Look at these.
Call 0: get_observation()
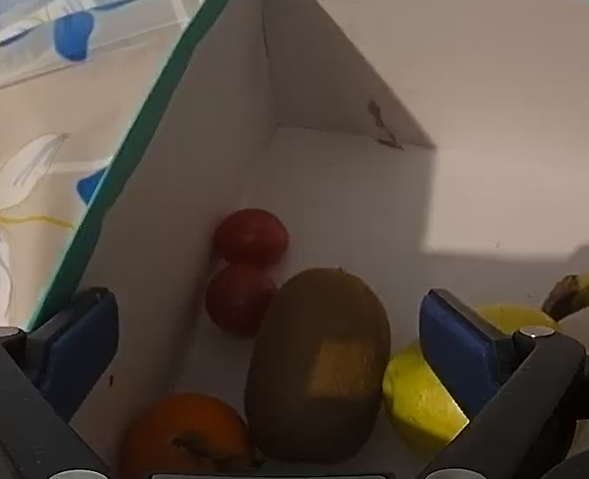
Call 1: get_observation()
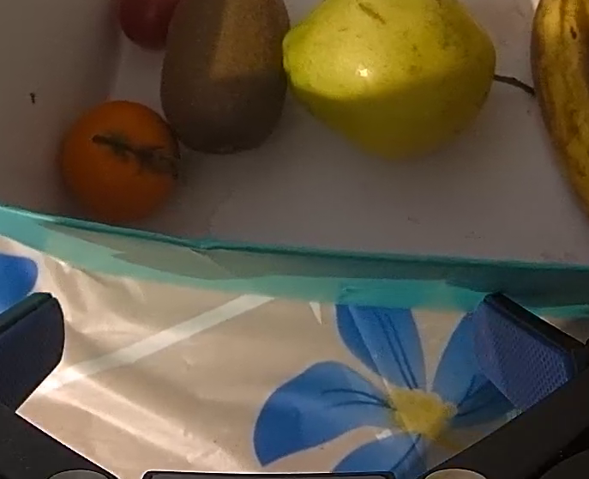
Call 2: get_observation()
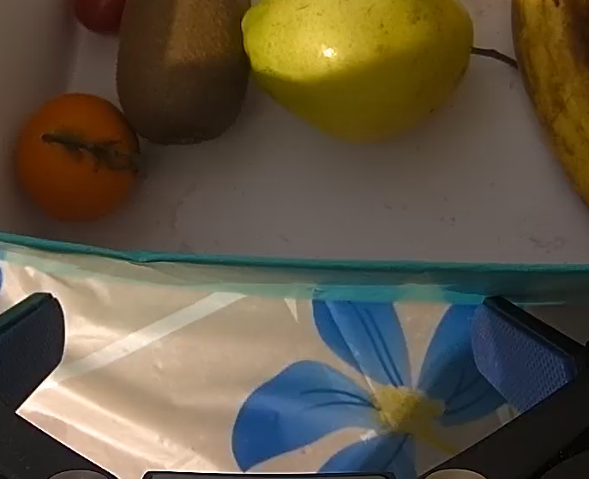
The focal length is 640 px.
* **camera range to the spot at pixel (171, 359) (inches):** 8.5
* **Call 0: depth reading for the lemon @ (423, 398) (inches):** 7.1
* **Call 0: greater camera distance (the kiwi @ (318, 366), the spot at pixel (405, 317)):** spot at pixel (405, 317)
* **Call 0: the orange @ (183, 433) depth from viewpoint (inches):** 7.4
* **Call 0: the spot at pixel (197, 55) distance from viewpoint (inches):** 7.7
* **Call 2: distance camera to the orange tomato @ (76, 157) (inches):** 7.4
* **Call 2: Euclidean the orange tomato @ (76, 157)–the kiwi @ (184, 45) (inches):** 1.9
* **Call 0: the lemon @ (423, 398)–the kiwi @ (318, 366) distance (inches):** 1.4
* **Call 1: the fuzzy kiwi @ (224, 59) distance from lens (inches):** 8.1
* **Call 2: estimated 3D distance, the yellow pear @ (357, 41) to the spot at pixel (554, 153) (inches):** 3.5
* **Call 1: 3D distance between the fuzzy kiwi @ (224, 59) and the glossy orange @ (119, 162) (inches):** 1.9
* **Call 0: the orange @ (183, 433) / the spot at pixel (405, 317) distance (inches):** 4.0
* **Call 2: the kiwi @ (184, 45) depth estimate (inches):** 7.4
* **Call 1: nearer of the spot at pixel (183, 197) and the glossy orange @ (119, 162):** glossy orange @ (119, 162)
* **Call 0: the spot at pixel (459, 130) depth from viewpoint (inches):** 11.0
